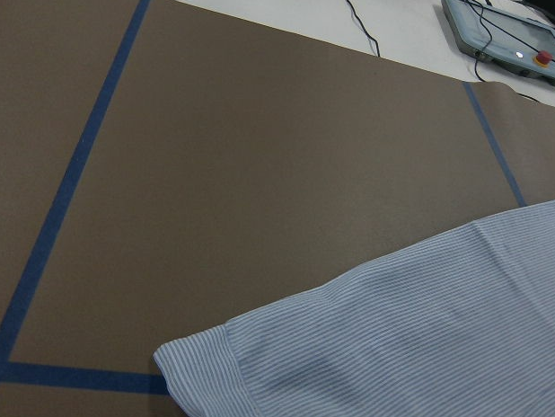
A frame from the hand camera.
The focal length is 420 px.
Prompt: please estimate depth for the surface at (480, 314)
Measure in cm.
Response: approximately 31.2 cm

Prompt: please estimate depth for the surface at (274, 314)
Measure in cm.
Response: approximately 26.4 cm

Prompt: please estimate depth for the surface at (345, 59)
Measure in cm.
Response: approximately 48.4 cm

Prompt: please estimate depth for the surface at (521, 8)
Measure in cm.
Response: approximately 112.2 cm

